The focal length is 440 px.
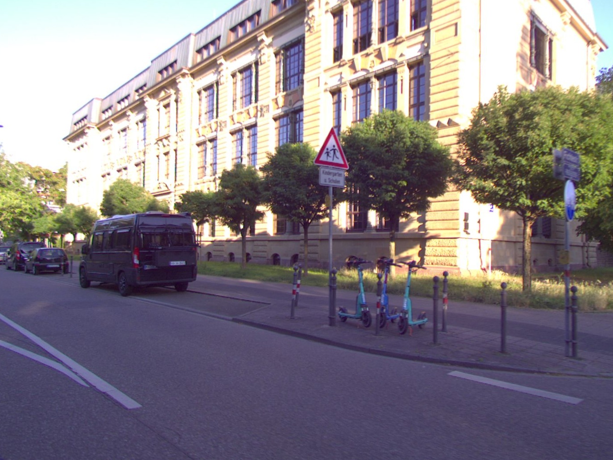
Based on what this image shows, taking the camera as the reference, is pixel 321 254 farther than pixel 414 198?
Yes

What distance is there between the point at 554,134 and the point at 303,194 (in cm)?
961

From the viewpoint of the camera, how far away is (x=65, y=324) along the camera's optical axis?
31.3 feet

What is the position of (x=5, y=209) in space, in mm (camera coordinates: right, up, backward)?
(-33995, 2193, -52744)

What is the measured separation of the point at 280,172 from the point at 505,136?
369 inches

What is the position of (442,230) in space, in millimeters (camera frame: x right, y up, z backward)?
(6030, -8, -19229)

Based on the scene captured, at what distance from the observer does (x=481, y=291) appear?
14283mm

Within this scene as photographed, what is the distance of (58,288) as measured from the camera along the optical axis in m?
19.6

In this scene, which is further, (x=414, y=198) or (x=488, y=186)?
(x=414, y=198)

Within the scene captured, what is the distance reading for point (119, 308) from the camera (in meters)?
12.4

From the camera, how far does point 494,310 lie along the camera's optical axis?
37.2 ft

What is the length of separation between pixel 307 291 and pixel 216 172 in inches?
1111

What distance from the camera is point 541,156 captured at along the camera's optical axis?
10.4m

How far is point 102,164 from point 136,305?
51.9 metres

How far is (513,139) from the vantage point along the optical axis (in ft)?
35.9

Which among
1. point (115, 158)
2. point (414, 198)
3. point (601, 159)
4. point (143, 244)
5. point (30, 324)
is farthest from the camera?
point (115, 158)

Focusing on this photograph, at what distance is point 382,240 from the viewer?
71.4 ft

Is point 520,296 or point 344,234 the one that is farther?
point 344,234

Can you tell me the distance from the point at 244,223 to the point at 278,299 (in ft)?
30.8

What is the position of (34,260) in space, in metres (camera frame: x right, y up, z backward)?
(-14.46, -1.60, -24.75)

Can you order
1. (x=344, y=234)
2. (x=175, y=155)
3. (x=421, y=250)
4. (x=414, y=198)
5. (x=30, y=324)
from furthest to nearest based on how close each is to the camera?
(x=175, y=155), (x=344, y=234), (x=421, y=250), (x=414, y=198), (x=30, y=324)

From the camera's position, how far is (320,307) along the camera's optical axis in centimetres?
1216

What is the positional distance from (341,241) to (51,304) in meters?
14.2
